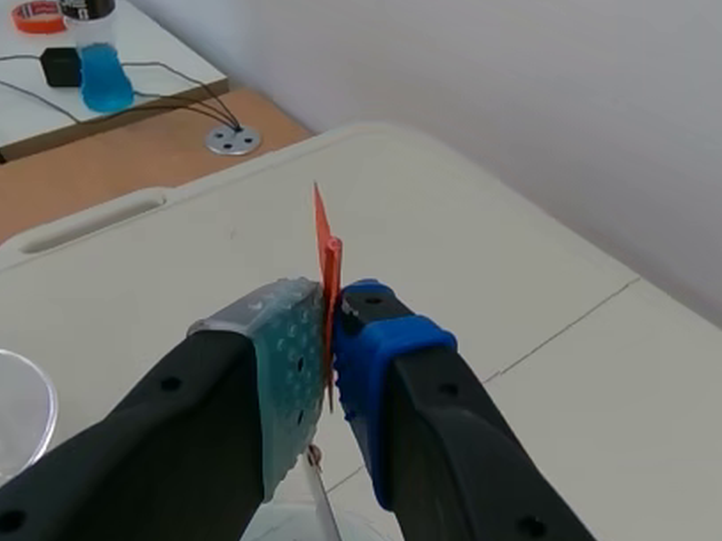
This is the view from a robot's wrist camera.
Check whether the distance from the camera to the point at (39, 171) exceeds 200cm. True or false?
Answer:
false
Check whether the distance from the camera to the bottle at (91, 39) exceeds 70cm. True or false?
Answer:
true
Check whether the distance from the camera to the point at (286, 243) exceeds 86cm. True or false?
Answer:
false
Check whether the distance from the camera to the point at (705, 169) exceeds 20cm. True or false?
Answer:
true
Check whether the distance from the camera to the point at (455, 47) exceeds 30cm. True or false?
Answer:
true
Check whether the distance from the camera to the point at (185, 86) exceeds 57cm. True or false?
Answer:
true
